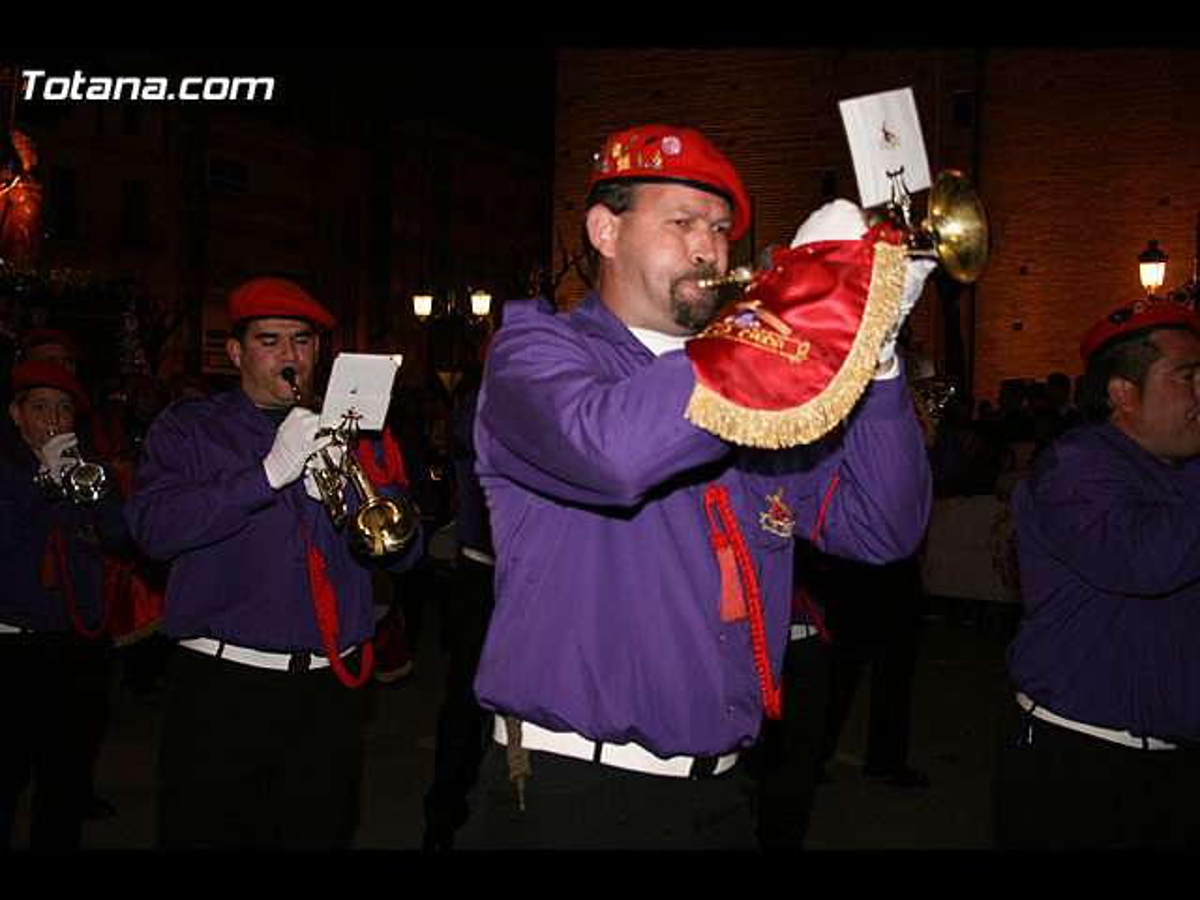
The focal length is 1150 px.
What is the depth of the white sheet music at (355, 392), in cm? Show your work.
Opposite edges: (321, 427), (399, 356)
Actual size ≈ 35.4 cm
Size in the image = √((399 − 321)² + (427 − 356)²) = 105 px
Depth = focal length × actual size ÷ size in the image = 1150 × 35.4 ÷ 105 = 387.7 cm
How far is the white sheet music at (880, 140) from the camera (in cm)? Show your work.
Opposite edges: (866, 94), (890, 201)
Actual size ≈ 16.8 cm
Size in the image = √((890 − 866)² + (201 − 94)²) = 110 px
Depth = focal length × actual size ÷ size in the image = 1150 × 16.8 ÷ 110 = 175.6 cm
